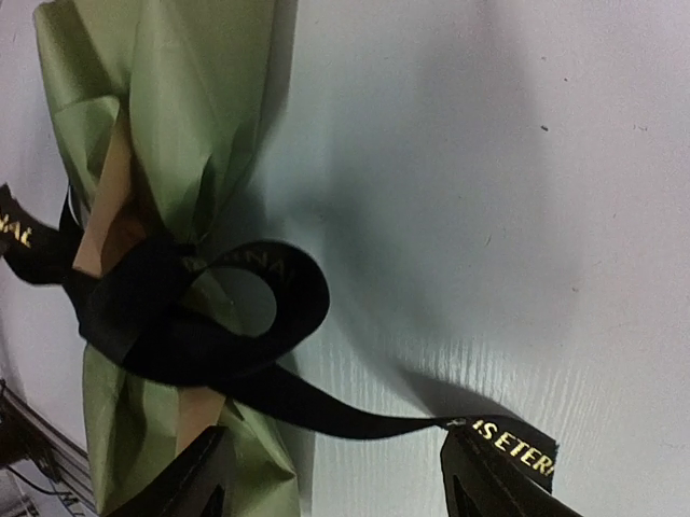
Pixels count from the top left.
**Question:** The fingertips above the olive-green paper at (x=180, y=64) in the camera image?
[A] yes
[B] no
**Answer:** B

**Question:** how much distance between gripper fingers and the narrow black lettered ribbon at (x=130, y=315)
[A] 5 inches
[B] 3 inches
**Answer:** B

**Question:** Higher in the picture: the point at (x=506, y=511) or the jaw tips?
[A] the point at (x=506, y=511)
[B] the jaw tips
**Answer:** B

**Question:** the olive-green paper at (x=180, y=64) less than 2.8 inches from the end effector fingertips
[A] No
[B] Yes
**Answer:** A

